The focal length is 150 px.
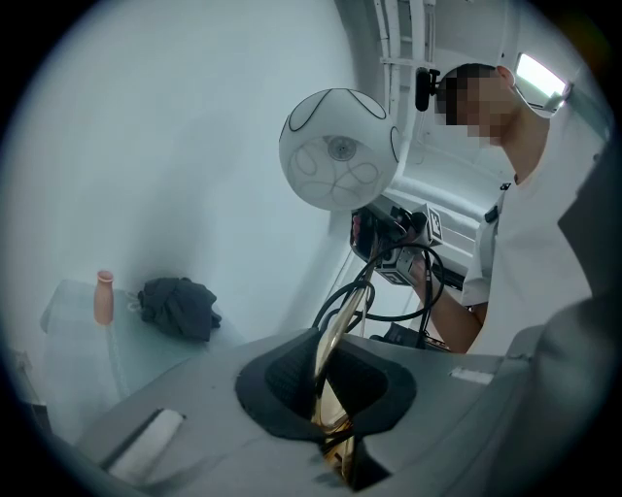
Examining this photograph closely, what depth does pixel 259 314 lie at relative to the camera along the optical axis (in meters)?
0.97

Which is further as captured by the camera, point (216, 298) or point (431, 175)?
point (431, 175)

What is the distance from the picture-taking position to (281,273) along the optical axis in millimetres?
1037

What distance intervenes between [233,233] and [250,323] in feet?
2.19

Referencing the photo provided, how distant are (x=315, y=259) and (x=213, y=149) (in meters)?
1.19

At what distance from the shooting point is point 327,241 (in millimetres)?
1479

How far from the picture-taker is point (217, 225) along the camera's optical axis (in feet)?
1.71

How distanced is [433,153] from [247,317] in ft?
8.60

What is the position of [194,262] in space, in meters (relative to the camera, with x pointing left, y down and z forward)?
(0.446, 0.052, 0.466)

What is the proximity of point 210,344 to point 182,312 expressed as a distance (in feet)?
0.43

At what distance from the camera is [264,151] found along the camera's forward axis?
0.57 meters

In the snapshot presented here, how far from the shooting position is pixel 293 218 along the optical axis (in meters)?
0.94

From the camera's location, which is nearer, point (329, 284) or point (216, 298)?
point (216, 298)

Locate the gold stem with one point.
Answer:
(335, 321)

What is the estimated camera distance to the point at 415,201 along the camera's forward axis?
3.305 ft

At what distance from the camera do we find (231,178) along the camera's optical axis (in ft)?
1.65

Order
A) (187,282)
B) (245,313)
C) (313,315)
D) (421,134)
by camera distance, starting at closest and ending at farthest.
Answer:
(187,282) → (245,313) → (313,315) → (421,134)

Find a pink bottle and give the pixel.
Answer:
(103, 296)

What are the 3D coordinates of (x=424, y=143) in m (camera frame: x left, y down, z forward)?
(-1.454, -1.390, 1.393)
